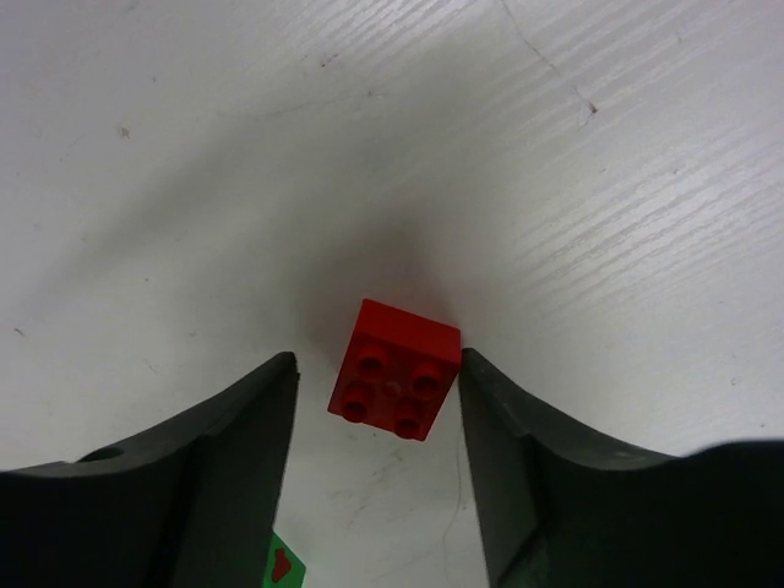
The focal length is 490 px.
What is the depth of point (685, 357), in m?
0.150
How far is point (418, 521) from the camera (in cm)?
19.3
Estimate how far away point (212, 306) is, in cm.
15.5
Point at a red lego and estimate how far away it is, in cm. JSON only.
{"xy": [401, 361], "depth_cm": 13.7}
